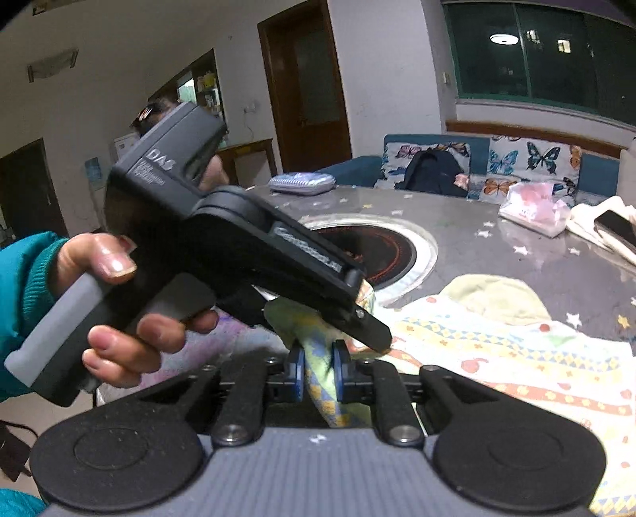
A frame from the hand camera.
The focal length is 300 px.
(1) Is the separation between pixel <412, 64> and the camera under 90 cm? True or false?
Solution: false
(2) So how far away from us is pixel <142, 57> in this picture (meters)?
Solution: about 3.255 m
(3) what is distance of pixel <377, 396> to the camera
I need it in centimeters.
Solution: about 7.3 cm
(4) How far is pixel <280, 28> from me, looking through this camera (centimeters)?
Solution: about 214.9 cm
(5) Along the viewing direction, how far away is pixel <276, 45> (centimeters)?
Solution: about 222.1 cm
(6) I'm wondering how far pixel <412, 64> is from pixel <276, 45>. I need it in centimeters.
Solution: about 144.7 cm
